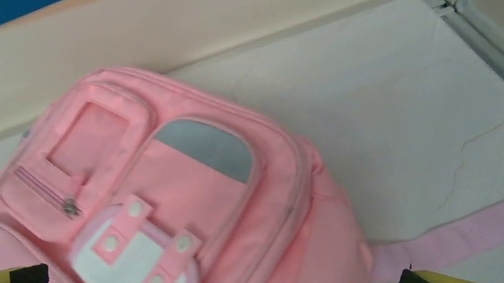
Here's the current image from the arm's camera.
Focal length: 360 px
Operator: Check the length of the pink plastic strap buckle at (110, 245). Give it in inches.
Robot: 2.1 inches end to end.
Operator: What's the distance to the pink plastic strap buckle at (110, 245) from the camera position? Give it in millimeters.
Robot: The camera is 277 millimeters from the pink plastic strap buckle at (110, 245).
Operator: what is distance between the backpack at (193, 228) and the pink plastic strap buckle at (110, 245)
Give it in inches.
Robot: Approximately 2.7 inches.
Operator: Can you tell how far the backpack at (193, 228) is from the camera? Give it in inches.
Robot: Looks like 10.3 inches.
